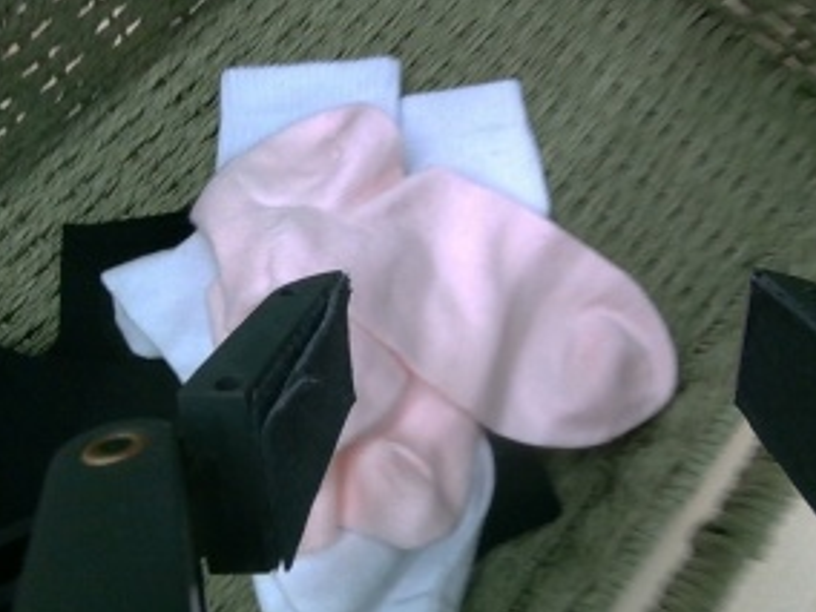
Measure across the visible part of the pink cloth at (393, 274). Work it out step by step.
Physical size ≈ 12.1 cm
Edge pixels: (306, 121), (478, 423)
Size in the image = √((478 - 306)² + (423 - 121)²) = 348 px
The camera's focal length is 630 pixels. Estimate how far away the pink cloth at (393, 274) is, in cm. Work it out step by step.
Distance = focal length · physical size / size in the image = 630 · 12.1 / 348 = 21.9 cm
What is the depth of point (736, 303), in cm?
24.8
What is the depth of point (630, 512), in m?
0.179
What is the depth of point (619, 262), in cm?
24.7
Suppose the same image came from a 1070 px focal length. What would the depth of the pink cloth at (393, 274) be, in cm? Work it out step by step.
Distance = focal length · physical size / size in the image = 1070 · 12.1 / 348 = 37.2 cm
